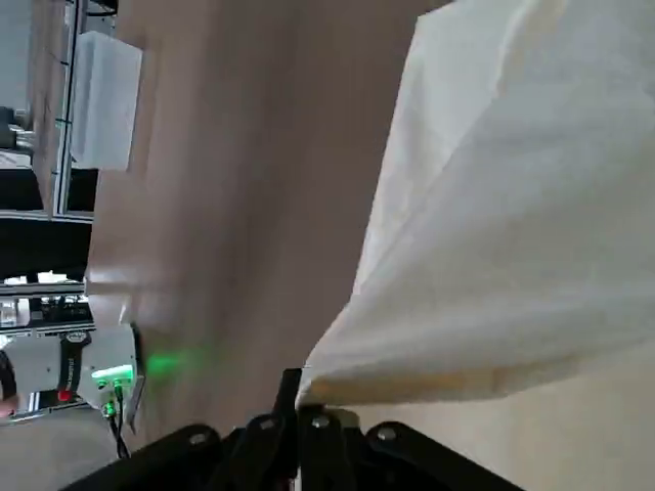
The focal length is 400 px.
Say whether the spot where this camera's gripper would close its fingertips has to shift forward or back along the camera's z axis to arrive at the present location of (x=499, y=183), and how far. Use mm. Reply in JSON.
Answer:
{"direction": "forward", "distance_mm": 37}

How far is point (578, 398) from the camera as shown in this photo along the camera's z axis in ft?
0.750

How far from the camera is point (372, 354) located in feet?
0.468

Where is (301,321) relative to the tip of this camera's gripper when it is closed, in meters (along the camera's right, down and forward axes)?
(-0.021, 0.027, 0.279)

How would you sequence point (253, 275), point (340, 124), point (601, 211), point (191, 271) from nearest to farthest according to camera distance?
point (601, 211)
point (340, 124)
point (253, 275)
point (191, 271)

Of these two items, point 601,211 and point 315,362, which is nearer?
point 315,362

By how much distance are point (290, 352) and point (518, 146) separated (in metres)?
0.330

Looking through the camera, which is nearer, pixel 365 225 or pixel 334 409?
pixel 334 409

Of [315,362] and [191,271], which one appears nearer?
[315,362]

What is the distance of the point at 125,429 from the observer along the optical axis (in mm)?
960

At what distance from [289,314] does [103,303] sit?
95.5 cm

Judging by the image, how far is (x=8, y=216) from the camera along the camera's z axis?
5.808 ft

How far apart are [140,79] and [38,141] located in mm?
1617

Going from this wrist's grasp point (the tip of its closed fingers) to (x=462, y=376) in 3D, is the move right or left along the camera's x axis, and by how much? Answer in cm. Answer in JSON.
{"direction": "right", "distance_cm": 5.9}

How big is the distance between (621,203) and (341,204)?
0.236 metres

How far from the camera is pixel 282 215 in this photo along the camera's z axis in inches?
18.39

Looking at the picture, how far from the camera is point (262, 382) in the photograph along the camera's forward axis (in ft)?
1.615

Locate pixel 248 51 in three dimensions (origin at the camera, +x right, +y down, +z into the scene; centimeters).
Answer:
(-11.2, -27.1, 54.5)

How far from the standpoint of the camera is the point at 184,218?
0.705 m

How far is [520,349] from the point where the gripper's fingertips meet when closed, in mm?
86

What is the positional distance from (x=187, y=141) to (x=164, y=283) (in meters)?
0.279

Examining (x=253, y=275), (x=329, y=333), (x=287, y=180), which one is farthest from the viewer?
(x=253, y=275)

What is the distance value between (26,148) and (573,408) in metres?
2.810

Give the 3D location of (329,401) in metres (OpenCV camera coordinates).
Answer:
(0.000, 0.052, 0.133)

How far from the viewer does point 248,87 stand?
0.542 m

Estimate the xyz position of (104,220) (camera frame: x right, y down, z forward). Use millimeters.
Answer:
(-674, -81, 1186)

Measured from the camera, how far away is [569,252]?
0.615ft
